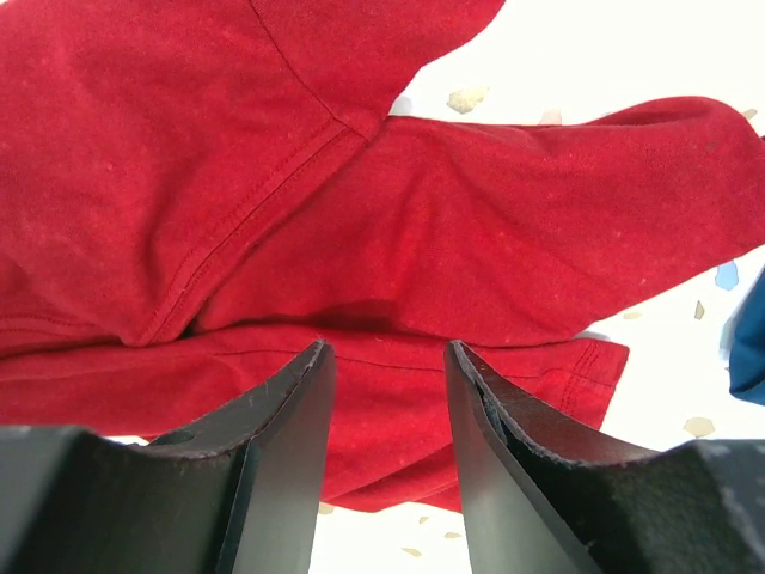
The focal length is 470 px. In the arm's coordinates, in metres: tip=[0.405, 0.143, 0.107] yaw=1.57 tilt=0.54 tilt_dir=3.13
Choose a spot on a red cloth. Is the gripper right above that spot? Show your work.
Red cloth: pixel (395, 154)
Where the gripper would land: (388, 275)
Error right in the image ~ 0.003 m
Error up in the image ~ 0.057 m
Image right, in the arm's axes = (cos(yaw), sin(yaw)) = (cos(1.57), sin(1.57)) = (0.001, 1.000)
Image up, in the arm's axes = (-sin(yaw), cos(yaw)) = (-1.000, 0.001)
Move = error right * image right + error up * image up = 0.003 * (0.001, 1.000) + 0.057 * (-1.000, 0.001) = (-0.057, 0.003) m
Goal = tip + move = (0.405, 0.143) + (-0.057, 0.003) = (0.348, 0.146) m
Length of the move = sqrt((-0.057)**2 + 0.003**2) = 0.057 m
Lined up (within 0.02 m)? 0.057 >= 0.02, so no
